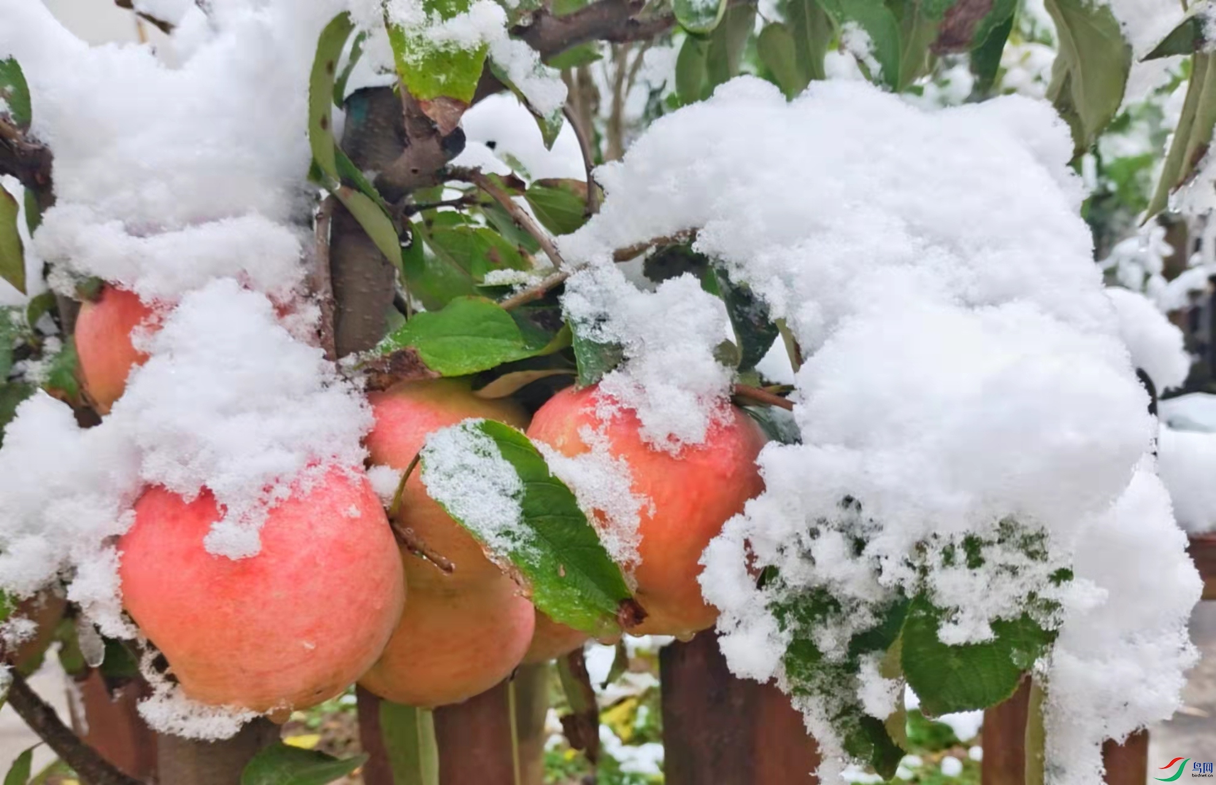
I'd like the distance from the camera to the spot at x=881, y=623.
A: 30.1 centimetres B: 17.4 centimetres C: 5.8 centimetres D: 10.1 centimetres
A
Distance of the green leaf at x=545, y=537 from the lens?
A: 54.0 centimetres B: 31.2 centimetres
B
what depth is the cluster of apples at
A: 32.1 centimetres B: 11.1 centimetres C: 18.9 centimetres
A
Does the spot at x=1191, y=169 appear deeper in the image than the spot at x=534, y=552?
A: Yes B: No
A
Compute the depth of the spot at x=378, y=365 in camera coordinates.
A: 34.9 centimetres B: 62.3 centimetres C: 19.6 centimetres D: 11.0 centimetres
A
In the actual world, the green leaf at x=545, y=537 is how far from the cluster of apples at x=362, y=570?
A: 10.7 centimetres B: 2.6 centimetres C: 1.3 centimetres D: 5.2 centimetres
D
